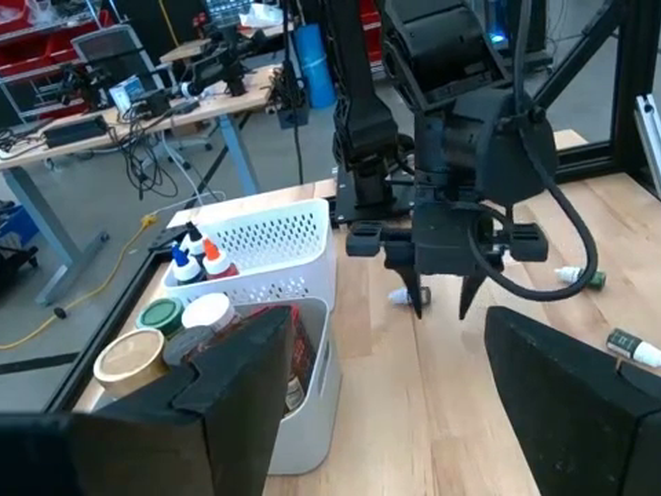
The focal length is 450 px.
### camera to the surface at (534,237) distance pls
around 38.1 centimetres

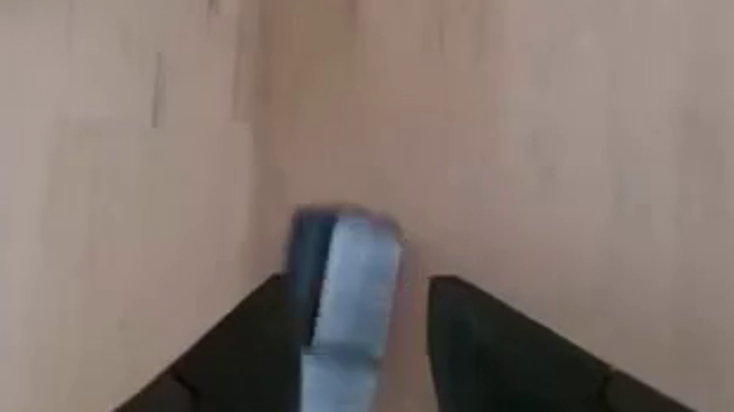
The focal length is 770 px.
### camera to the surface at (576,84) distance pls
around 13.7 centimetres

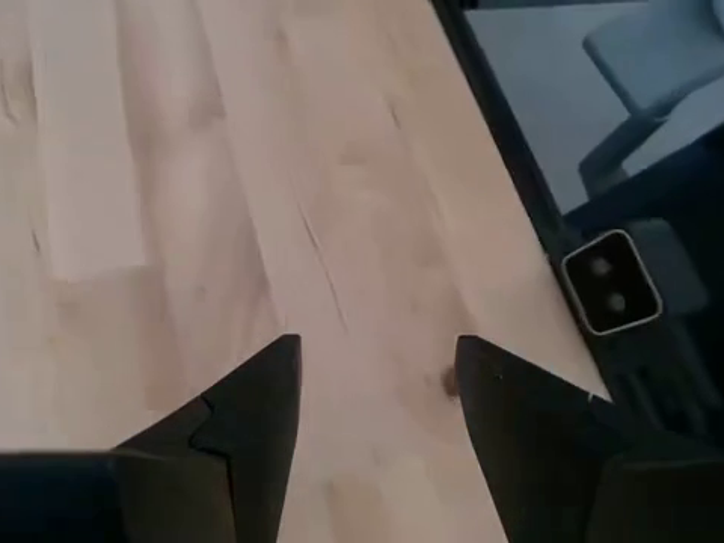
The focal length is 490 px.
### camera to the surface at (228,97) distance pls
around 26.6 centimetres

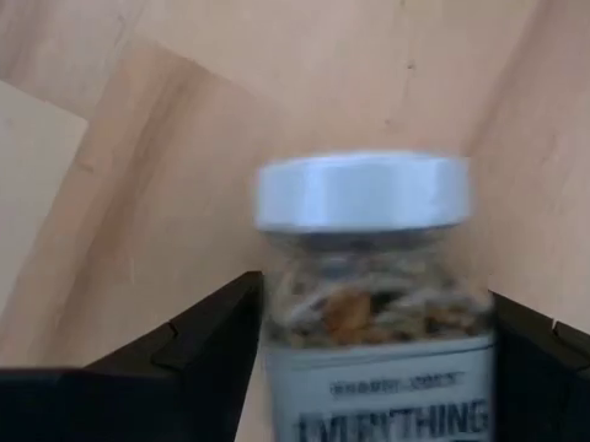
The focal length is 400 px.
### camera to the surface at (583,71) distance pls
around 10.8 centimetres

